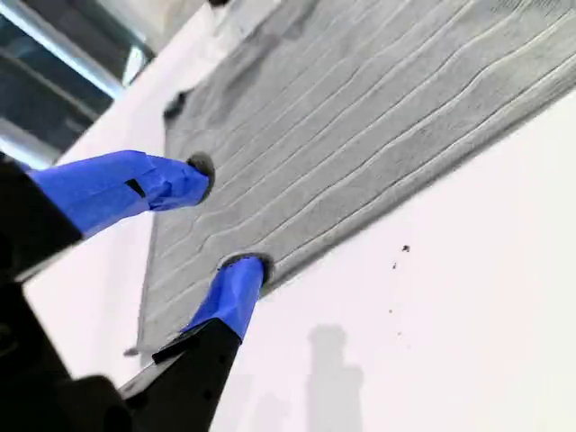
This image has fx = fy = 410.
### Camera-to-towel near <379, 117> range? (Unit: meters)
around 0.207 m

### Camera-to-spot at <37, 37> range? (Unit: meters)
around 1.891 m

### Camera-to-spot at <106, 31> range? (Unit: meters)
around 2.079 m

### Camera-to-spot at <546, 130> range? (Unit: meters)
around 0.153 m

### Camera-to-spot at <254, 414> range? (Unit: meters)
around 0.174 m

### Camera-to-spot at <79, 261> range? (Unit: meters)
around 0.365 m

